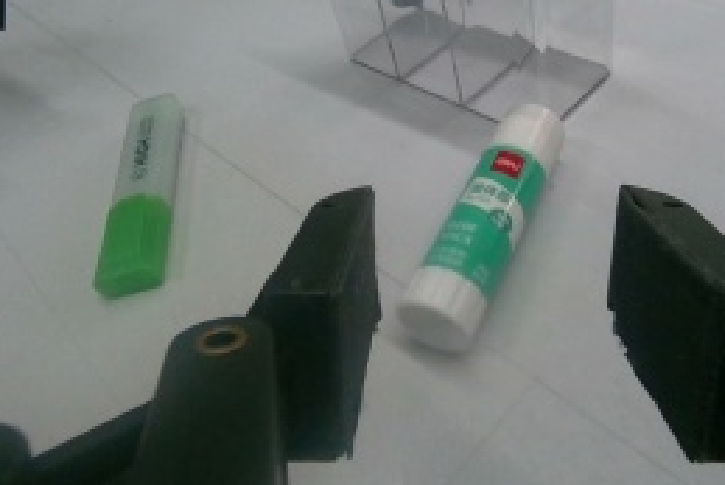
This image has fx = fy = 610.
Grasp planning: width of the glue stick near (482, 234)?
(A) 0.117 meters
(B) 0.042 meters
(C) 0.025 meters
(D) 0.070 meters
(C) 0.025 meters
